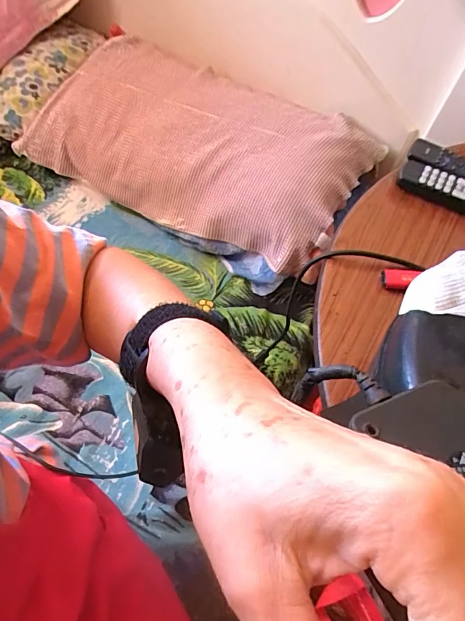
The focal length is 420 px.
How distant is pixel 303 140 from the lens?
0.799m

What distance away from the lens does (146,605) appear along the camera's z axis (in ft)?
1.444

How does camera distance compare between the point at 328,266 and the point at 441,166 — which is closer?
the point at 328,266

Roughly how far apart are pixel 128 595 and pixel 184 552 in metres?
0.196

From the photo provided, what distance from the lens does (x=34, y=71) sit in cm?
89.3

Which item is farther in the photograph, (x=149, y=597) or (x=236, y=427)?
(x=149, y=597)

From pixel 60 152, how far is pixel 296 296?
57.3 centimetres

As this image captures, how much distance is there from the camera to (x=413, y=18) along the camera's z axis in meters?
0.805

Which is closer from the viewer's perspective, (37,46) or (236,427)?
(236,427)

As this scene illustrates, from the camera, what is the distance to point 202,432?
156 mm

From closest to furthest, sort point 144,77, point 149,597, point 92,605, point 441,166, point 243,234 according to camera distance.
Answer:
point 92,605 → point 149,597 → point 441,166 → point 243,234 → point 144,77

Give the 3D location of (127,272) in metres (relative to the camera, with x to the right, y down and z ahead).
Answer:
(-0.077, -0.027, 0.302)

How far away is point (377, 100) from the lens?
991mm

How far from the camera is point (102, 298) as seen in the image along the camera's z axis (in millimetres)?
289

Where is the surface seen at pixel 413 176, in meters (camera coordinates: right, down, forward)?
(0.235, -0.175, 0.599)

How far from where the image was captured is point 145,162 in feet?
2.786

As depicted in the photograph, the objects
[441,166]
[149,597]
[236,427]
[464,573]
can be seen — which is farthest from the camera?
[441,166]

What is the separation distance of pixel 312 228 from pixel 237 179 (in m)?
0.168

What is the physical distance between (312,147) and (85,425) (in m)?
0.624

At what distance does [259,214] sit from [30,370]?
0.485 m

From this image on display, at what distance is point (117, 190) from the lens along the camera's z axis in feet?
2.878

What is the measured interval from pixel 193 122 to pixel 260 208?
21.5 cm

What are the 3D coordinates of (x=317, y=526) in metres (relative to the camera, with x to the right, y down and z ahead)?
(0.024, 0.062, 0.119)
